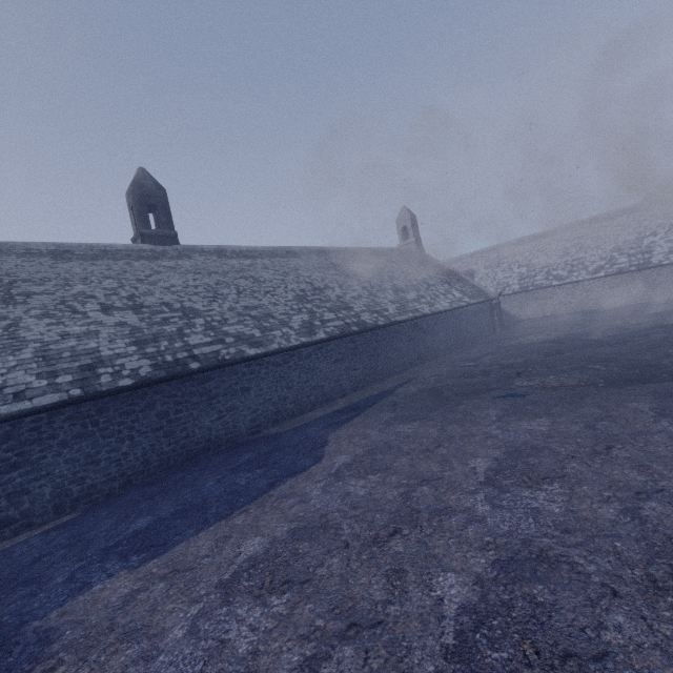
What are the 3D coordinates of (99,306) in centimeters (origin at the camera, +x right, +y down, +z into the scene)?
(-847, -107, 1202)

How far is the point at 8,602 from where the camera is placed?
5.59 metres

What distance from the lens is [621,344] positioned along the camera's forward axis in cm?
1504

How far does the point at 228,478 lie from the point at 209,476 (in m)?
0.78

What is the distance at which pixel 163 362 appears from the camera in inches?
427

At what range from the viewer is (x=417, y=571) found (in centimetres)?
449

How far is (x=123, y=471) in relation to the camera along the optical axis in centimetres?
955

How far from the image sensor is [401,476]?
7129mm

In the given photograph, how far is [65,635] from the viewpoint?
4.61 meters

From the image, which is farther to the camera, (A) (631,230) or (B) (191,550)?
(A) (631,230)

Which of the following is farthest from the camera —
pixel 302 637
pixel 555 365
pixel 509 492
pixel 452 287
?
pixel 452 287

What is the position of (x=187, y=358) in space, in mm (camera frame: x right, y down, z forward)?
(-5013, 726, 11336)

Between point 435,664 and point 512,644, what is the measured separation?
0.79m

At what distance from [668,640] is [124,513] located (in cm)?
962

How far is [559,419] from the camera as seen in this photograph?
8.43m

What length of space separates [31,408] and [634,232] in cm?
4298

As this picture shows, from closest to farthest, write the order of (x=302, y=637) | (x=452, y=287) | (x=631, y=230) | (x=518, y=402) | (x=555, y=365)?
(x=302, y=637) → (x=518, y=402) → (x=555, y=365) → (x=452, y=287) → (x=631, y=230)

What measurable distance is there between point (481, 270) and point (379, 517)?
4056cm

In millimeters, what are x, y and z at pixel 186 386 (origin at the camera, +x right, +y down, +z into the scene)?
(-4881, 1627, 10961)

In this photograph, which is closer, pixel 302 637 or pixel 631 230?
pixel 302 637

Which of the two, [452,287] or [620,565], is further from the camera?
[452,287]

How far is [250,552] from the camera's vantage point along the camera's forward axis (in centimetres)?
561

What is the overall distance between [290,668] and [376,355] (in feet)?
47.5
